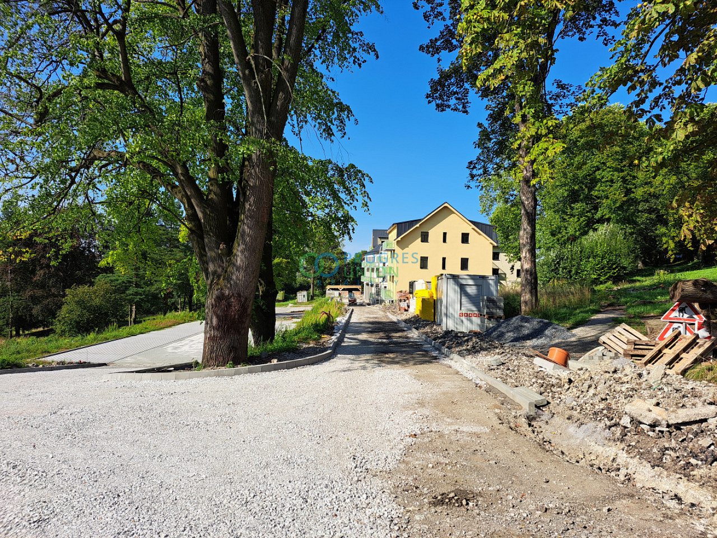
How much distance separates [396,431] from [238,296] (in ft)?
16.2

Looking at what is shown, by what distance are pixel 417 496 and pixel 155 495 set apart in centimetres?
216

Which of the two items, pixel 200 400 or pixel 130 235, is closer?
pixel 200 400

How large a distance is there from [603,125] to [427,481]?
10.4 metres

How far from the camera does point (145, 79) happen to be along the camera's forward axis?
8.80 metres

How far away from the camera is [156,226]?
12023mm

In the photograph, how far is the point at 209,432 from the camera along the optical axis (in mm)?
4383

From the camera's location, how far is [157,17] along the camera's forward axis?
8000mm

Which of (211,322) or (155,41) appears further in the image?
(155,41)

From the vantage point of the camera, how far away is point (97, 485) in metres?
3.08

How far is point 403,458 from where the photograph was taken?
3.74 metres

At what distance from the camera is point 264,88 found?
27.7 feet

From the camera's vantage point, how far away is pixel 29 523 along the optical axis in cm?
256

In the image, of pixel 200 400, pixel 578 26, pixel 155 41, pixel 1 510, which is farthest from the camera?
pixel 578 26

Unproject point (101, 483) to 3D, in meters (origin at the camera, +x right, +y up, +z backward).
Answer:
(-2.20, -1.84, -3.11)

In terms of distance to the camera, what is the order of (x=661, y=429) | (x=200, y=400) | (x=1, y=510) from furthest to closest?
(x=200, y=400), (x=661, y=429), (x=1, y=510)

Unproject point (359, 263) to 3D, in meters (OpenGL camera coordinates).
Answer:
(0.16, 1.03, -70.56)

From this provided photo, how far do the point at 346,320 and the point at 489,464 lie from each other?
1696 centimetres

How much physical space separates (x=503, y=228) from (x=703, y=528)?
4055 cm

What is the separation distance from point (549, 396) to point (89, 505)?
18.7 feet

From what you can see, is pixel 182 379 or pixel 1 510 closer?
pixel 1 510

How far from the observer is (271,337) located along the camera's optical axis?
11.1 m

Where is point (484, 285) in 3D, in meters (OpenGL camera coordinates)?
(4.63, -0.61, -13.38)
